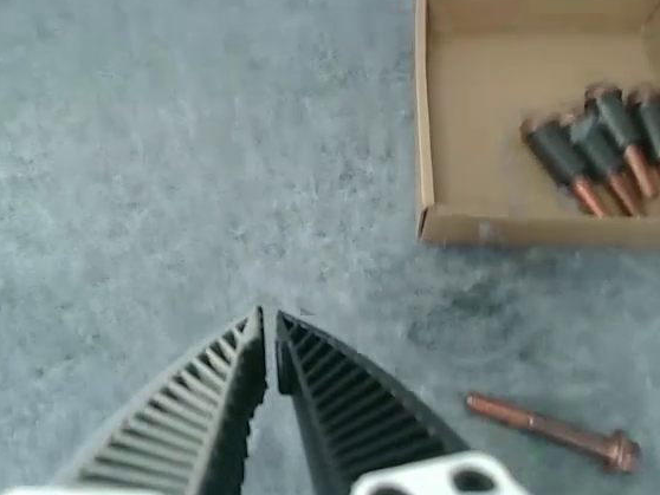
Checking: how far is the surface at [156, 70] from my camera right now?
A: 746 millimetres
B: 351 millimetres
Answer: B
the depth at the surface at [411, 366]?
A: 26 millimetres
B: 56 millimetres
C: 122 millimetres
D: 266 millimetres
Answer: D
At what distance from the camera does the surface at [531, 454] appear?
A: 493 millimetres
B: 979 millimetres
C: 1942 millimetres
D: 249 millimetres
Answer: D
